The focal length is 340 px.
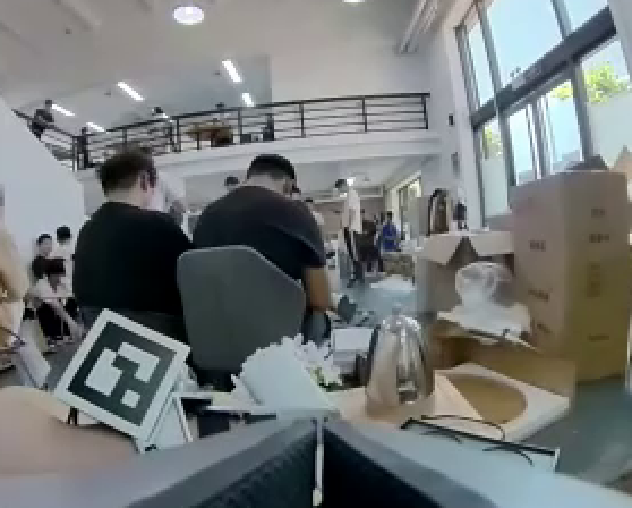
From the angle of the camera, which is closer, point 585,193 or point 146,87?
point 585,193

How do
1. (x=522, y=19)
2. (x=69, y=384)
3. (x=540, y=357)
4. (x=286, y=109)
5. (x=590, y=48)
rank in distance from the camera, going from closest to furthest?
1. (x=69, y=384)
2. (x=540, y=357)
3. (x=590, y=48)
4. (x=522, y=19)
5. (x=286, y=109)

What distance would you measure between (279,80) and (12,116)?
4.385 meters

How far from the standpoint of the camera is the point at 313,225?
1054mm

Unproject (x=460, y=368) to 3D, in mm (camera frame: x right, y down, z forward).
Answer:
(796, 630, 1752)

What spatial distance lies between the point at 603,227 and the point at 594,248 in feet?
0.367

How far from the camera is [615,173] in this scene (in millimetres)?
1349

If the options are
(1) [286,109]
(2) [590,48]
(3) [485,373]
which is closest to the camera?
(3) [485,373]

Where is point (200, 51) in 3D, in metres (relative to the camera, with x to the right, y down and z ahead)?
(-2.193, -3.851, 5.760)

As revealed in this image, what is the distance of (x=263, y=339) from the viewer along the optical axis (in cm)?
99.3

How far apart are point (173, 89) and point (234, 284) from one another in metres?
7.015

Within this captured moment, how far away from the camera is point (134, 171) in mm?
1216

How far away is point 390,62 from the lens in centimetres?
598.1

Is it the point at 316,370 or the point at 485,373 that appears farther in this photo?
the point at 485,373

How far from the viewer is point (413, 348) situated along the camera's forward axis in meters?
0.661

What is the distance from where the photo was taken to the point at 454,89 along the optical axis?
509.3 cm

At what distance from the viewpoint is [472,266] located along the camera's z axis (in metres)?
1.796

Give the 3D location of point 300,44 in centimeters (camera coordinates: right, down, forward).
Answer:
(-29.9, -396.0, 586.5)

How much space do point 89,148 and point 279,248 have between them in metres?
7.495

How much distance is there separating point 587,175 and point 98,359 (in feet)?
6.280

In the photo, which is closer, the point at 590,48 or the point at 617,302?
the point at 617,302

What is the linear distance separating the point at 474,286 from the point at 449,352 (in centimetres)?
39.6

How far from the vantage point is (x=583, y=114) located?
8.878 ft
